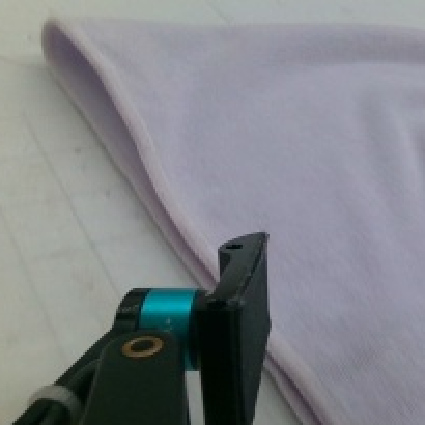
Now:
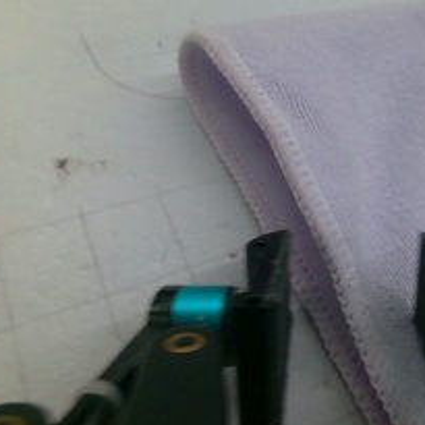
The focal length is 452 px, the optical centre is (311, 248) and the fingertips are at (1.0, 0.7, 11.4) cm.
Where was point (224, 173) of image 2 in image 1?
[81, 119]
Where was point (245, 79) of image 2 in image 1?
[98, 58]
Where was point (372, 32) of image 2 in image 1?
[185, 37]
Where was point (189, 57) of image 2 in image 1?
[50, 37]
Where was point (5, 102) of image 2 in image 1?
out of view
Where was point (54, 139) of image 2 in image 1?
out of view
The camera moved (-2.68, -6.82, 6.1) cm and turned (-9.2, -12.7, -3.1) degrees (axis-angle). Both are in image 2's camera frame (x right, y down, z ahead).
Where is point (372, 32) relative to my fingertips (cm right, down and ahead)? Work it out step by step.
Same point in image 1: (185, 37)
Lens distortion: small
Without the rotation = (185, 37) rotated by (9.2, 12.7, 3.1) degrees = (296, -54)
Disparity in y = -54 - 32 = -86 px
Pixels from centre = -54 - 248 = -302 px
Depth = (focal length * move down - pixels from centre * move ahead) / disparity = (452 * (-6.82) - (-302) * 6.1) / (-86) = (-3082.64 - (-1842.2)) / (-86) = -1240.44 / (-86) = 14.4 cm
Right of the camera = (x - centre x) * depth / focal length = (372 - 311) * 14.4 / 452 = 1.9 cm
Down from the camera = (y - centre y) * depth / focal length = (32 - 248) * 14.4 / 452 = -6.9 cm
From the fingertips = (right, down, depth) - fingertips = (1.9, -6.9, 14.4) - (1.0, 0.7, 11.4) = (0.9, -7.6, 3.0) cm
Between the fingers? no
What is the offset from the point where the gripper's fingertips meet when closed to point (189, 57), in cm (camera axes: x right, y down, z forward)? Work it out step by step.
Same point in image 1: (50, 37)
Lens distortion: small
Without the rotation = (50, 37) rotated by (9.2, 12.7, 3.1) degrees = (167, -45)
Disparity in y = -45 - 57 = -102 px
Pixels from centre = -45 - 248 = -293 px
Depth = (focal length * move down - pixels from centre * move ahead) / disparity = (452 * (-6.82) - (-293) * 6.1) / (-102) = (-3082.64 - (-1787.3)) / (-102) = -1295.34 / (-102) = 12.7 cm
Right of the camera = (x - centre x) * depth / focal length = (189 - 311) * 12.7 / 452 = -3.4 cm
Down from the camera = (y - centre y) * depth / focal length = (57 - 248) * 12.7 / 452 = -5.4 cm
From the fingertips = (right, down, depth) - fingertips = (-3.4, -5.4, 12.7) - (1.0, 0.7, 11.4) = (-4.4, -6.1, 1.3) cm
Between the fingers? no
